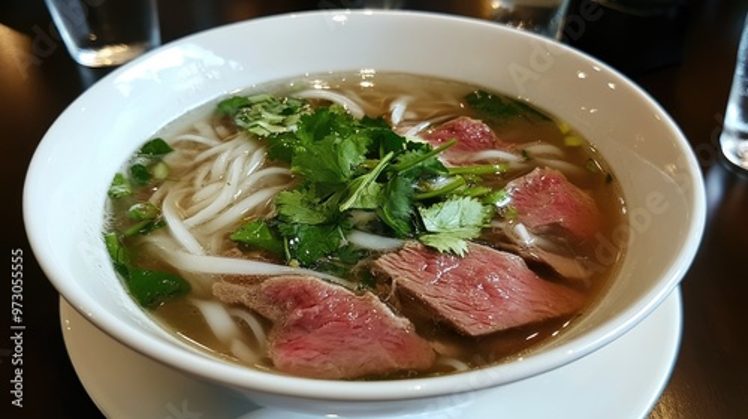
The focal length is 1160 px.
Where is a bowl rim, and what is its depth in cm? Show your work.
Pixel: (370, 388)
Opposite edges: (53, 280), (699, 238)
Apparent size = √((699 − 53)² + (280 − 238)²) = 647 px
Actual size ≈ 18.7 cm
Depth = focal length × actual size ÷ apparent size = 1160 × 18.7 ÷ 647 = 33.5 cm
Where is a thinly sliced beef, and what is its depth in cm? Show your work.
Pixel: (329, 328)
Opposite edges: (213, 291), (433, 361)
Apparent size = √((433 − 213)² + (361 − 291)²) = 231 px
Actual size ≈ 7.8 cm
Depth = focal length × actual size ÷ apparent size = 1160 × 7.8 ÷ 231 = 39.2 cm
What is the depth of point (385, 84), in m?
0.536
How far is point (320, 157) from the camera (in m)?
0.431
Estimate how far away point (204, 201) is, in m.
0.469
